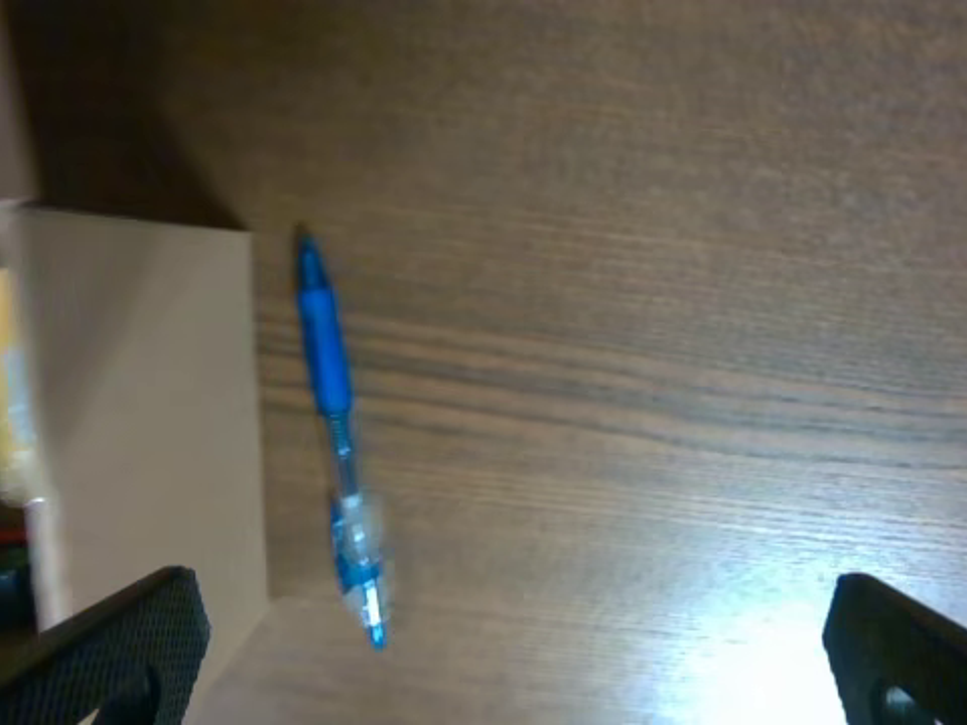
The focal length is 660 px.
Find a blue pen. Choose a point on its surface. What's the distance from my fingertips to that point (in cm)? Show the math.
Where the fingertips would meet: at (516, 601), depth ≈ 9.5 cm
Blue pen: at (355, 524), depth ≈ 22.8 cm
Ahead = object depth - fingertip depth = 22.8 - 9.5 = 13.3 cm
Right of the fingertips ≈ -5.7 cm
Down from the fingertips ≈ 2.2 cm
Straight-line distance = √(ahead² + right² + down²) = √(13.3² + (-5.7)² + 2.2²) = 14.6 cm
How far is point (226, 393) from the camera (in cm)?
20.3
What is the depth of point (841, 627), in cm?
9.1
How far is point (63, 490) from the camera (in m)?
0.13
